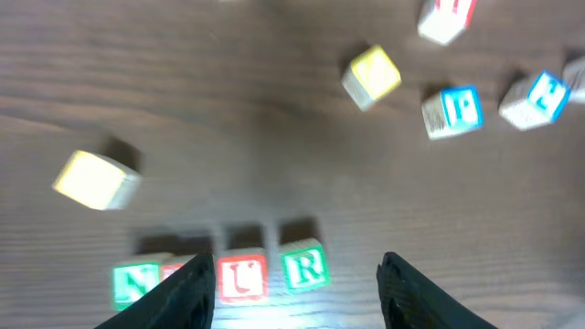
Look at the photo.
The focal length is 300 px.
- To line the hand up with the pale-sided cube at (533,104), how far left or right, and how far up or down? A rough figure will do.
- Right: 189 mm, up: 13 mm.
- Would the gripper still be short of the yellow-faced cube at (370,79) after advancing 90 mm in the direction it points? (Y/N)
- Y.
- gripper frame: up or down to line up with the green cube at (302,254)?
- Down.
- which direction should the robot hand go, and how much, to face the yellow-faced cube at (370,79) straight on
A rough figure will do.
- Right: 57 mm, up: 32 mm.
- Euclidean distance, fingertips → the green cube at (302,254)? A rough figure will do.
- 112 mm.
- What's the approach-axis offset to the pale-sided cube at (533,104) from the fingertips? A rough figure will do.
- 159 mm.
